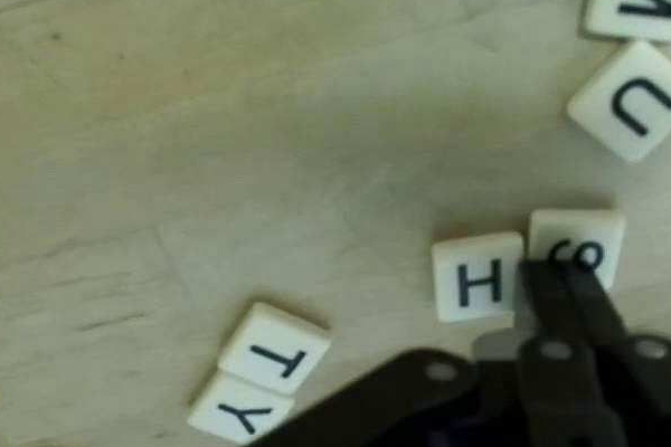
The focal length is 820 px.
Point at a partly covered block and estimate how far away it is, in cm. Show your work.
Position in the image: (578, 236)
Edges: (528, 233), (619, 250)
Size in the image = √((619 - 528)² + (250 - 233)²) = 93 px
Physical size ≈ 2.0 cm
Depth = focal length × physical size / size in the image = 820 × 2.0 / 93 = 17.6 cm
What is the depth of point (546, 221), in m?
0.165
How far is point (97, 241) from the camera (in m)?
0.161
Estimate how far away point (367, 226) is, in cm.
16.4
